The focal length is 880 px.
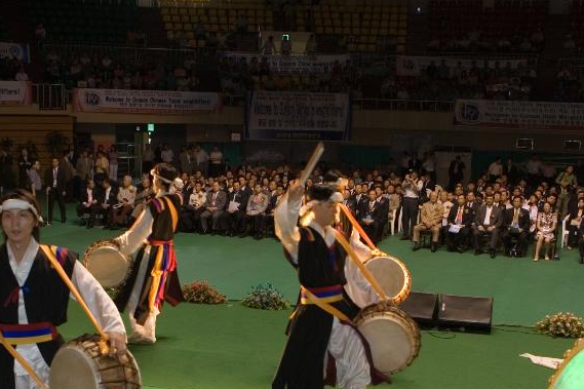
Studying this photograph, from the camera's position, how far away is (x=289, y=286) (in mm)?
13026

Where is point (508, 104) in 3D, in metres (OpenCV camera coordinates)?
(5.53, -2.27, 23.09)

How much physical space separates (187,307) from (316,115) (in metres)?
13.5

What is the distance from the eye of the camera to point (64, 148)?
2384cm

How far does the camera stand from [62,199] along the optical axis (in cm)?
1906

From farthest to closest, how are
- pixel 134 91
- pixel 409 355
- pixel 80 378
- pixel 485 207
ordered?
1. pixel 134 91
2. pixel 485 207
3. pixel 409 355
4. pixel 80 378

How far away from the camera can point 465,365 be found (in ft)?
29.6

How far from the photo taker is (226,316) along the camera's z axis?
11.0m

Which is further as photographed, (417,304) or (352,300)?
(417,304)

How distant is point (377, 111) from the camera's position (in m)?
24.4

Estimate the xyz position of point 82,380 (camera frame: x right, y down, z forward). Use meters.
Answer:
(-1.08, 0.96, 4.46)

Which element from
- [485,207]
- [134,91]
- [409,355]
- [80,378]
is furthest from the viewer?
[134,91]

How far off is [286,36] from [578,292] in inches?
697

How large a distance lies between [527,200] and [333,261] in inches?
446

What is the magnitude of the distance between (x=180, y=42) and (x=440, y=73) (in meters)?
8.43

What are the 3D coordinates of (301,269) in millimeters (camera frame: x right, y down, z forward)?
(67, 552, 6444)

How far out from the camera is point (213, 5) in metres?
30.8

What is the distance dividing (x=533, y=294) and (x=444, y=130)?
461 inches

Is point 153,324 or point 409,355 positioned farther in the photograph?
point 153,324

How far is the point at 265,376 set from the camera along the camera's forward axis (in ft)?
27.9

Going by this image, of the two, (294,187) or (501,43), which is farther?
(501,43)

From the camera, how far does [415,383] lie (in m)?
8.35

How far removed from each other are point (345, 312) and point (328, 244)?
52cm
